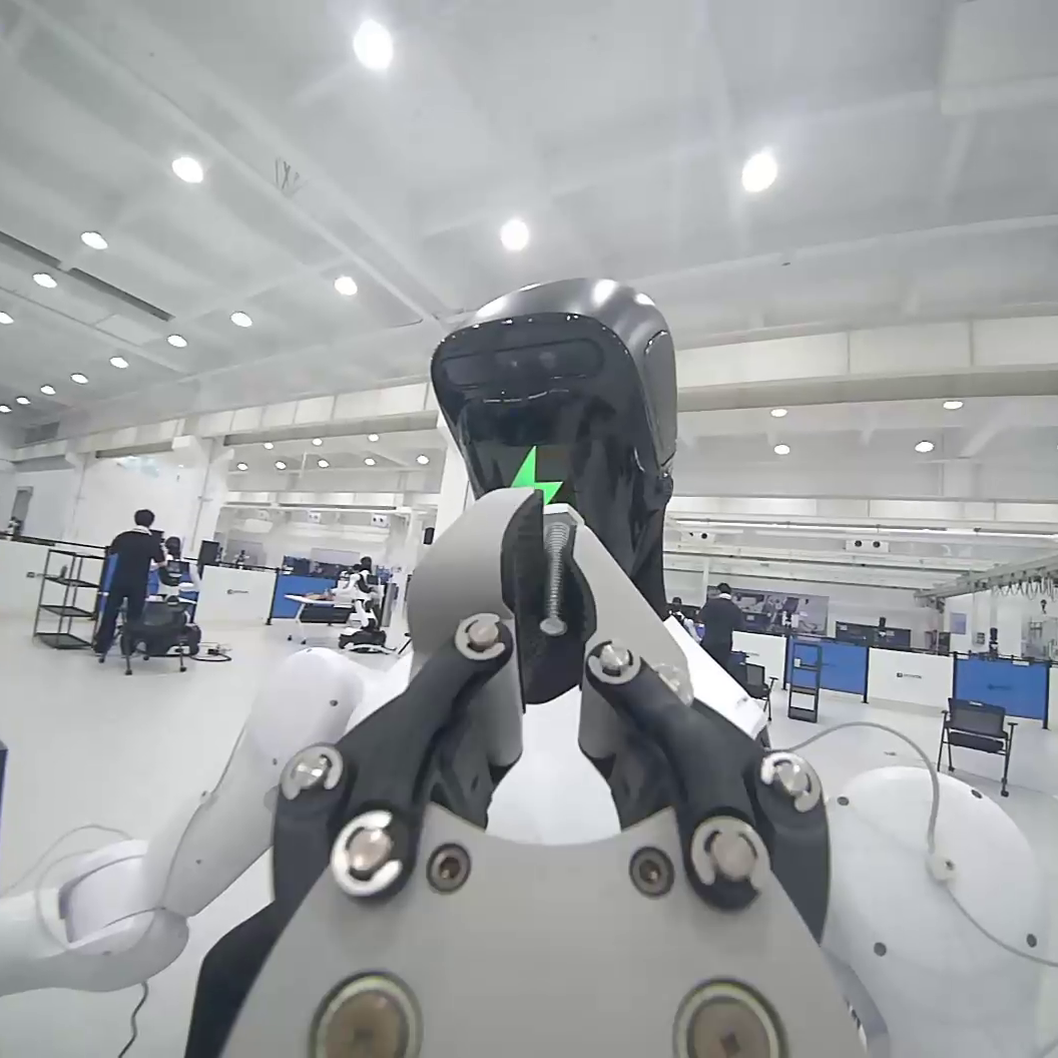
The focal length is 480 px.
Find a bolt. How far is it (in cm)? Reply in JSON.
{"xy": [559, 534], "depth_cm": 12.8}
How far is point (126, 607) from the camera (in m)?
4.370
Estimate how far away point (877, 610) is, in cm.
680.0
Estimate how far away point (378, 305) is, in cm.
548.0
